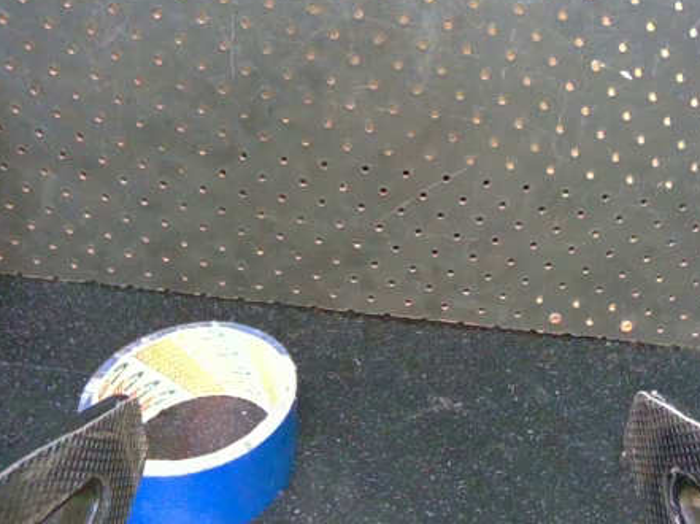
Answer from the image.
Suppose the arm on whichever side of the frame is closer handles the tape roll seen at (208, 358). Is that the right-side arm?
A. no
B. yes
Answer:
A. no
Would a small rightward shift of the gripper, as seen by the wrist camera, take it away from or toward the tape roll seen at (208, 358)?
A. away from
B. toward
Answer:
A. away from
Suppose a camera move to centre the pegboard seen at (540, 142) is too small. Which side of centre will the pegboard seen at (540, 142) still be on, left or right?
A. right
B. left
Answer:
A. right
